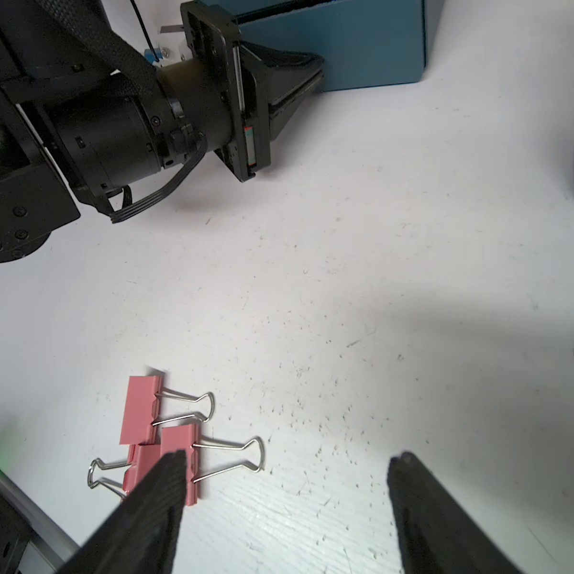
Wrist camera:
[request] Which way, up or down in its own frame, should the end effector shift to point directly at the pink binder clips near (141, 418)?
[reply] Move the gripper down.
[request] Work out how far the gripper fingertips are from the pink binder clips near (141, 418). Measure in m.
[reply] Estimated at 0.217 meters.
